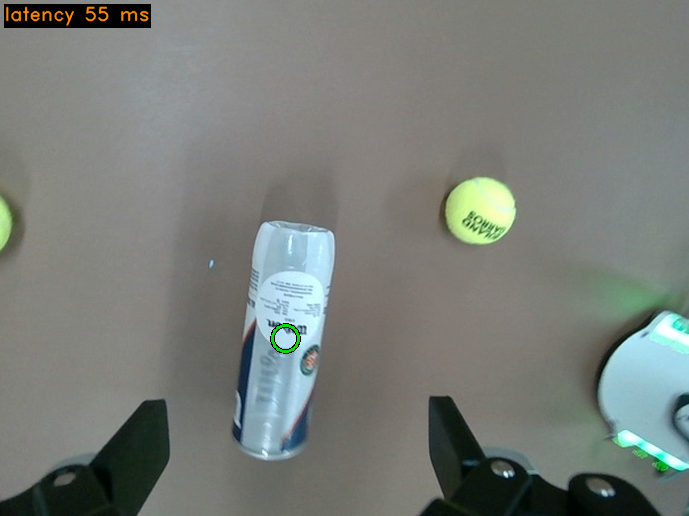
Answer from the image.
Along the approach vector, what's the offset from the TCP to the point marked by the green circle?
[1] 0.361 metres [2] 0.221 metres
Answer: 2
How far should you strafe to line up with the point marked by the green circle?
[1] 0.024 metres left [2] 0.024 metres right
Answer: 1
